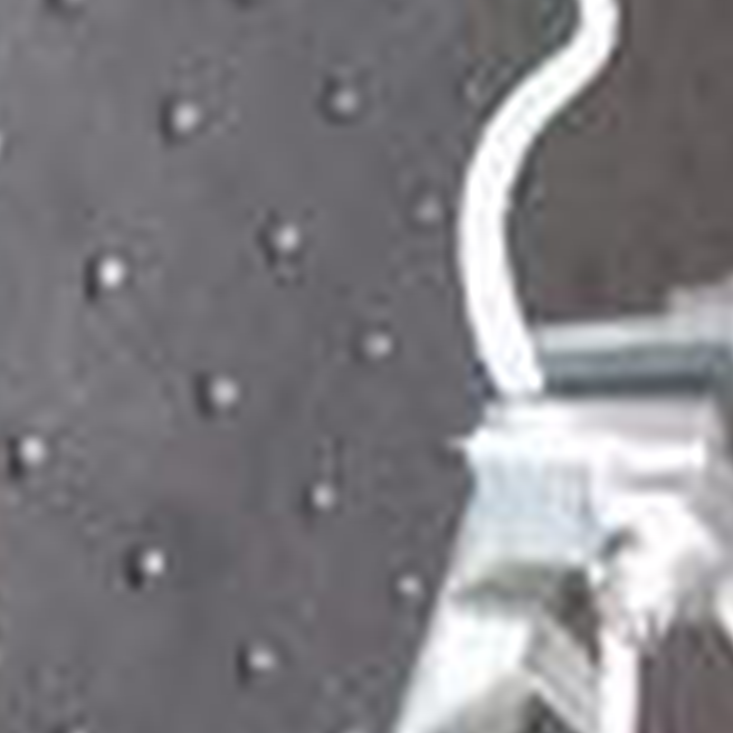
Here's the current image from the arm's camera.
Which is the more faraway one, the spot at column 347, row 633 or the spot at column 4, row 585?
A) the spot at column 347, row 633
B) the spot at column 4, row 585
A
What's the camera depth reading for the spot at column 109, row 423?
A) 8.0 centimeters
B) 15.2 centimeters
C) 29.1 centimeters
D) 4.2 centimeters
B
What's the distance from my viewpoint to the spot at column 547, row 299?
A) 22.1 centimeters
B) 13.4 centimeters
A
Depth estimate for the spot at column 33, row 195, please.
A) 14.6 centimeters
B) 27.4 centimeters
A
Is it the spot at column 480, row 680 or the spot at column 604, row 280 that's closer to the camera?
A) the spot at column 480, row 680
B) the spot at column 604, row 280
A
